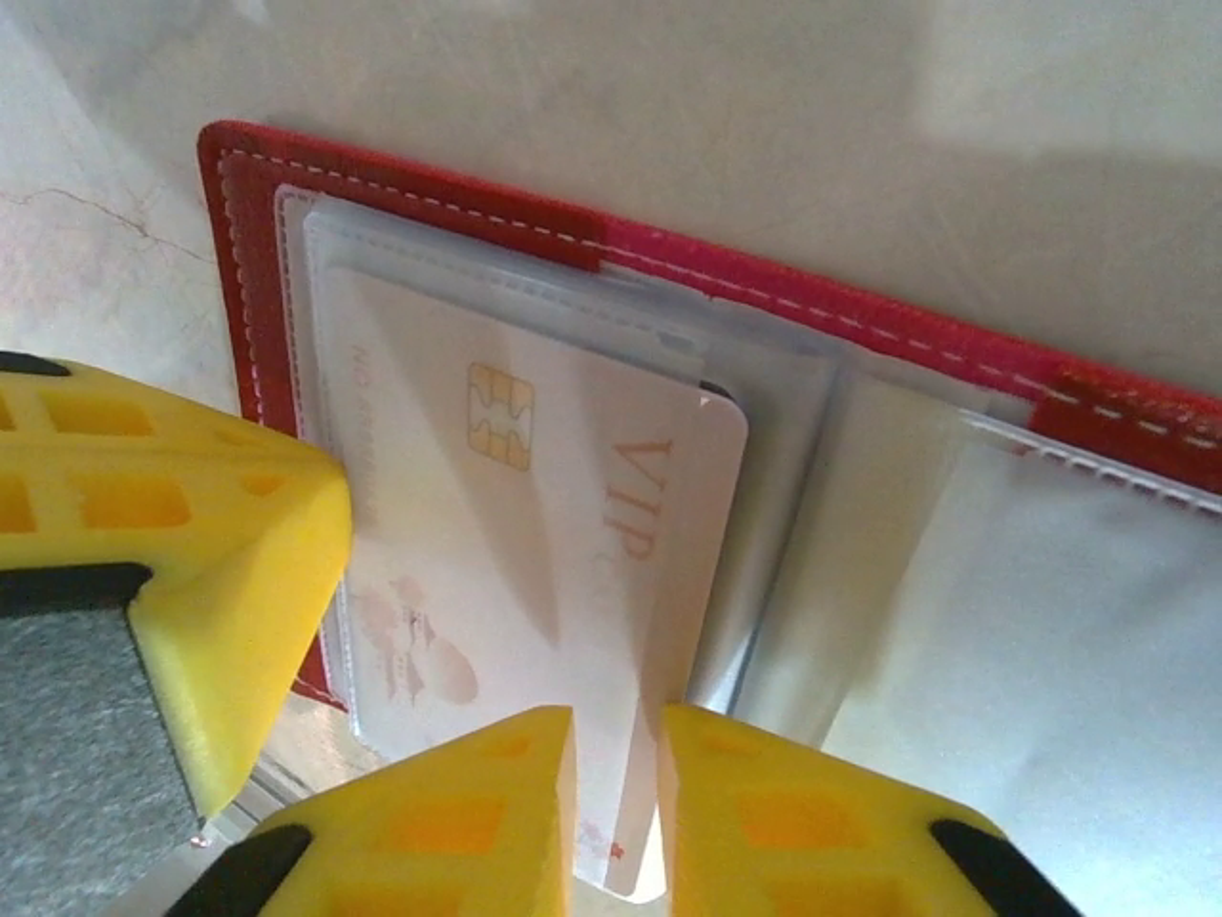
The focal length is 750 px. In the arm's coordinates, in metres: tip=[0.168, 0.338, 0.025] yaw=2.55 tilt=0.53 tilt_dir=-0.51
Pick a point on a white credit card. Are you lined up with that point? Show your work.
White credit card: at (541, 482)
Where the gripper would land: (625, 728)
Gap right in the image ≈ -0.010 m
Gap up in the image ≈ 0.033 m
Image right, in the arm's axes = (cos(yaw), sin(yaw)) = (cos(2.55), sin(2.55)) = (-0.830, 0.558)
Image up, in the arm's axes = (-sin(yaw), cos(yaw)) = (-0.558, -0.830)
Move = gap right × image right + gap up × image up = -0.010 × (-0.830, 0.558) + 0.033 × (-0.558, -0.830) = (-0.010, -0.033) m
Target = tip + move = (0.168, 0.338) + (-0.010, -0.033) = (0.158, 0.305) m
Distance to move = √((-0.010)² + (-0.033)²) = 0.034 m
Lined up (within 0.02 m)? 0.034 ≥ 0.02, so no
